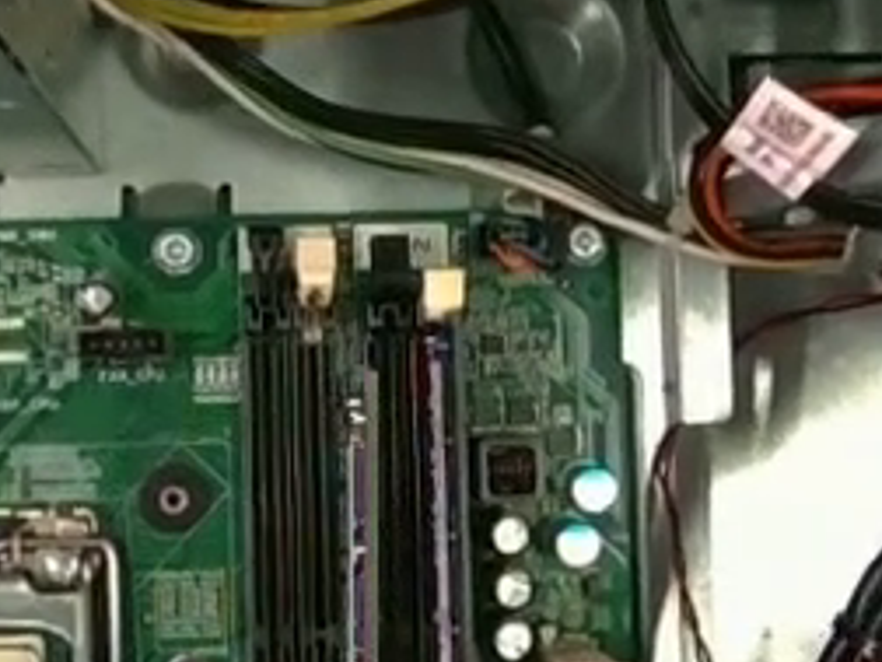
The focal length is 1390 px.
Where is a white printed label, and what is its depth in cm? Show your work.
Pixel: (778, 138)
Endpoints: (743, 107), (831, 171)
Size in the image = √((831 - 743)² + (171 - 107)²) = 109 px
Physical size ≈ 1.4 cm
Depth = focal length · physical size / size in the image = 1390 · 1.4 / 109 = 17.9 cm
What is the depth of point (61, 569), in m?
0.241
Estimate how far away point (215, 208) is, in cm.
25.5
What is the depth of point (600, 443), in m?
0.246
